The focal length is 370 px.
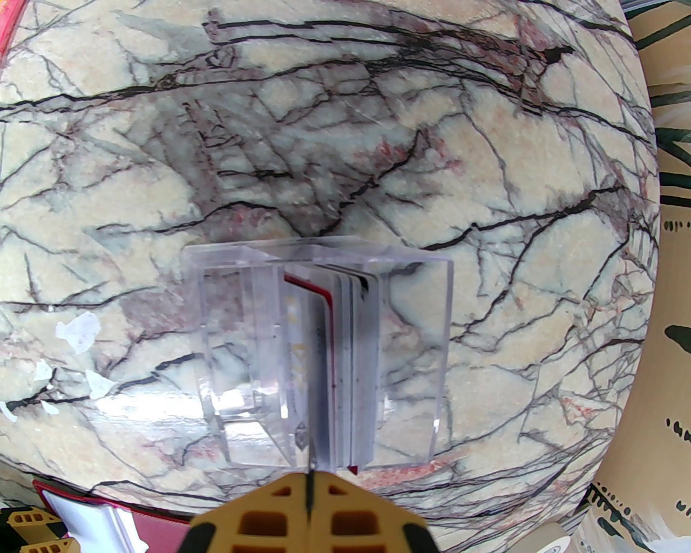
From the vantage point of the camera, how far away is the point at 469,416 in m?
0.228

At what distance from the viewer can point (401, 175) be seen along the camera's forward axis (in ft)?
0.619

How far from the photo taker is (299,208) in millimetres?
186

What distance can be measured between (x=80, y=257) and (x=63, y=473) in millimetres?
183

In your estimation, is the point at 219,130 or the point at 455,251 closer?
the point at 219,130

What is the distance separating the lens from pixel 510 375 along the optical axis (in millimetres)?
226

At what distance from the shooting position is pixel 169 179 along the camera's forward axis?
0.572 ft

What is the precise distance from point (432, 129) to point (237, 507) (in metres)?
0.200

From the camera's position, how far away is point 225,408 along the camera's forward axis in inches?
8.03

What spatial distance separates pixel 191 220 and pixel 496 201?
0.178 metres

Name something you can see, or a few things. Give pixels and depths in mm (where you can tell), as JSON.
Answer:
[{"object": "credit cards", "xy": [346, 367], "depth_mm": 129}, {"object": "clear box", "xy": [415, 351]}]

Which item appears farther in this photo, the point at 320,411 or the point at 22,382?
the point at 22,382

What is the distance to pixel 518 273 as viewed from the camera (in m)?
0.210

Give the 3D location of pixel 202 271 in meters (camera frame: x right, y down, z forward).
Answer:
(-0.058, -0.004, 0.186)

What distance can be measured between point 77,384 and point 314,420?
0.163 metres

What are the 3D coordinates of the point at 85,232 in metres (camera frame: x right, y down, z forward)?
(-0.127, -0.026, 0.173)

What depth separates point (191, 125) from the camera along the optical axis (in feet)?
0.557
